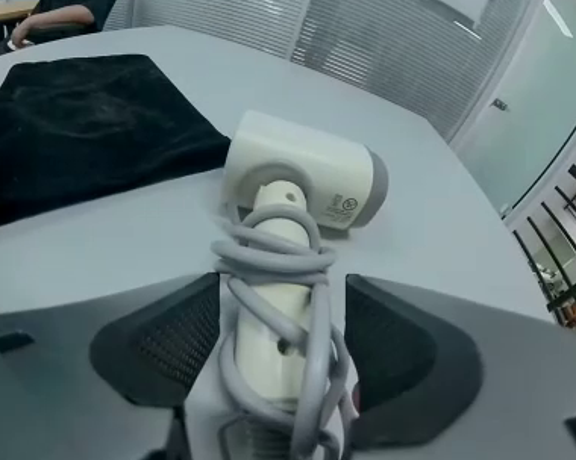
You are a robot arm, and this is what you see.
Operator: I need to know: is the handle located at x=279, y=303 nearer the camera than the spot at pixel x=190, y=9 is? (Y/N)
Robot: Y
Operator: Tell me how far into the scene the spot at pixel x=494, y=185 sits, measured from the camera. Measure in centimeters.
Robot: Approx. 128.0 cm
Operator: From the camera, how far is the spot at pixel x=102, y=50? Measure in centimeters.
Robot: Approx. 28.1 cm
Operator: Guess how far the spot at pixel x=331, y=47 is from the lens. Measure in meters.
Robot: Approx. 0.883 m
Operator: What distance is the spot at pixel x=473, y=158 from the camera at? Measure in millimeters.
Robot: Approx. 1177 mm
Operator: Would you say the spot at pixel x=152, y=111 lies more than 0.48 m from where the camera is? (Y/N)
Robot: N
